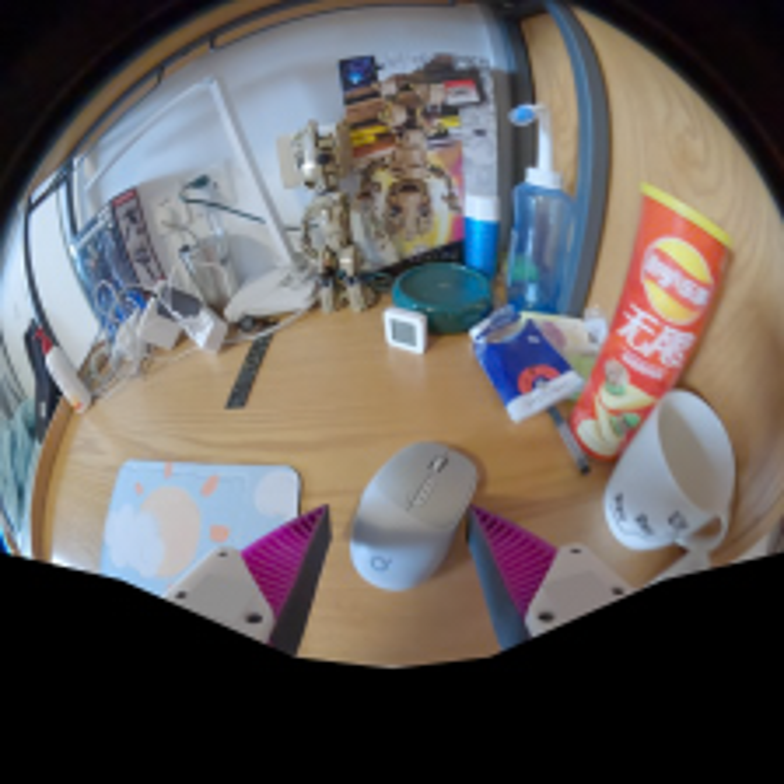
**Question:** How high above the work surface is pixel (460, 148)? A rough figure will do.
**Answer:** 197 millimetres

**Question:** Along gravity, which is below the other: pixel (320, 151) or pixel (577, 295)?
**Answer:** pixel (577, 295)

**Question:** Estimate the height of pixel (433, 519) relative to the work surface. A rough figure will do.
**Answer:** 42 millimetres

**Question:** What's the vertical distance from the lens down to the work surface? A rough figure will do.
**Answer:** 211 millimetres

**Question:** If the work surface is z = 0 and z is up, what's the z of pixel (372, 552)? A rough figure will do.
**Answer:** 34 millimetres

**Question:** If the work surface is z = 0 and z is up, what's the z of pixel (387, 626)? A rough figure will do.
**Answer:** 0 millimetres

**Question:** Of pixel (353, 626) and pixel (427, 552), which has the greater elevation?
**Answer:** pixel (427, 552)

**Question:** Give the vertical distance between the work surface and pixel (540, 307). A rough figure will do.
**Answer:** 19 millimetres

